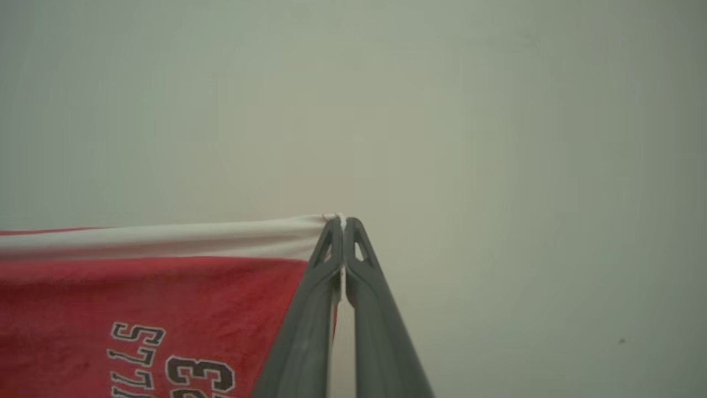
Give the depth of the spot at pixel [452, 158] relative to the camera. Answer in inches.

about 16.7 in

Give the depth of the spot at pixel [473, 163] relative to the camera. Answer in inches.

about 16.5 in

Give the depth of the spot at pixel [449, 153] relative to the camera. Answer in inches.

about 16.7 in

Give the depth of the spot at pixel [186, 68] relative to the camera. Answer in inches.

about 16.6 in

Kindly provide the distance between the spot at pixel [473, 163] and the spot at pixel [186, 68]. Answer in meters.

about 0.477 m

